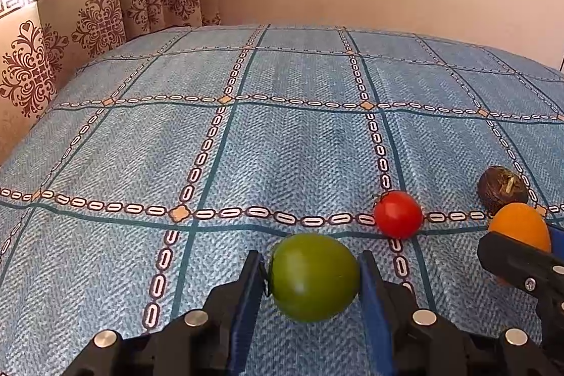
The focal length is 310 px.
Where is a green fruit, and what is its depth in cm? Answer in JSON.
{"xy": [312, 271], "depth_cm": 10.3}
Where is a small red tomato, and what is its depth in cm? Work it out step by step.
Pixel: (397, 212)
Edges: (382, 195), (413, 234)
Size in the image = sqrt((413 - 382)^2 + (234 - 195)^2) = 50 px
Real size: about 2.7 cm
Distance from the camera = focal length * real size / size in the image = 310 * 2.7 / 50 = 16.7 cm
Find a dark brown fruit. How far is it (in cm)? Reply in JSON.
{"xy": [501, 187], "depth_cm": 17.6}
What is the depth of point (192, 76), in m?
0.294
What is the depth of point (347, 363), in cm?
12.0
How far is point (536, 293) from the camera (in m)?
0.086
